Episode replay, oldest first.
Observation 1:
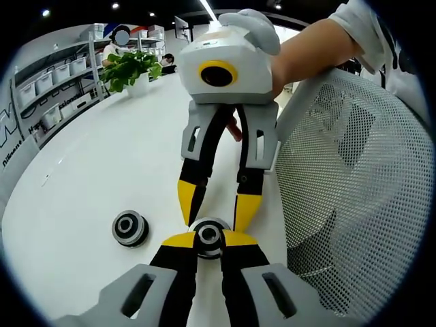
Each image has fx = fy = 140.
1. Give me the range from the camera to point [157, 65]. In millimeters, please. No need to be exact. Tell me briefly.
Close to 598 mm.
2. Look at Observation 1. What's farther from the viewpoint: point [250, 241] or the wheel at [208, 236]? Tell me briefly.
The wheel at [208, 236] is farther.
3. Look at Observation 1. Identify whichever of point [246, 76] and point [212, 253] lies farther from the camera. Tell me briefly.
Point [212, 253].
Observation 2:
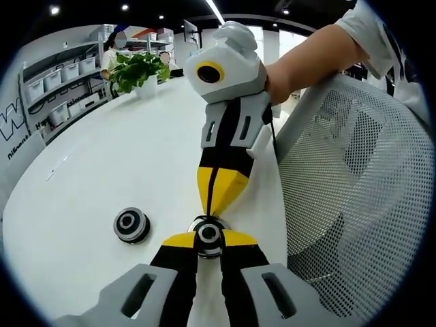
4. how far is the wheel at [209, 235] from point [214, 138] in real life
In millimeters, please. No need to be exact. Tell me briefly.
About 97 mm apart.
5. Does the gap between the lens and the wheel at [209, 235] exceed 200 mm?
nope
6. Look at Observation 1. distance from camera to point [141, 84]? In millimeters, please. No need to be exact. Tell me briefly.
Its depth is about 623 mm.
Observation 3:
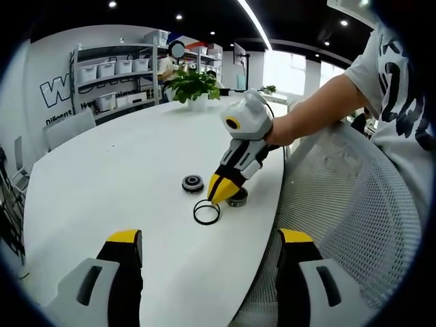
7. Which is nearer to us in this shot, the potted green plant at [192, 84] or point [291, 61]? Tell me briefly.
That would be the potted green plant at [192, 84].
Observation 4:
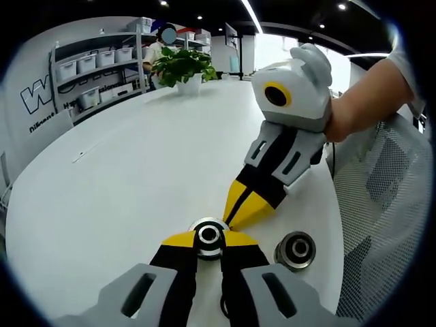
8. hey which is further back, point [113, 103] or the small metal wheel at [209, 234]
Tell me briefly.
Point [113, 103], I'd say.
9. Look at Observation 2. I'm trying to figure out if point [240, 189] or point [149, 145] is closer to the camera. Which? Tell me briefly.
Closer: point [240, 189]
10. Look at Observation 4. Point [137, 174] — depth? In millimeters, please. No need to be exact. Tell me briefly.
Approximately 217 mm.
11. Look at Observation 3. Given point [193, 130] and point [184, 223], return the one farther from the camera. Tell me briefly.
It's point [193, 130].
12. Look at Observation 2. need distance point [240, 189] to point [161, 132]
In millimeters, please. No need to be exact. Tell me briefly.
I get 263 mm.
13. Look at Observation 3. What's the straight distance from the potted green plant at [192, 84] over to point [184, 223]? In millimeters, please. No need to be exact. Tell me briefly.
approx 848 mm
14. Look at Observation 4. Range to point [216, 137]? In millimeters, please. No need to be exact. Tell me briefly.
I'd say 310 mm.
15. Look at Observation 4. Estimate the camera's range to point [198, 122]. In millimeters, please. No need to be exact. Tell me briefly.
Point [198, 122] sits about 383 mm away.
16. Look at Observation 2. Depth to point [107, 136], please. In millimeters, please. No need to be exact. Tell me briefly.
Its depth is about 341 mm.
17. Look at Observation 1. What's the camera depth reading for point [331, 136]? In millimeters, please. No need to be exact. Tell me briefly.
Looks like 152 mm.
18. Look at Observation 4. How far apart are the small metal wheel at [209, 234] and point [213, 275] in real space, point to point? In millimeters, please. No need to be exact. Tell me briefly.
Around 43 mm.
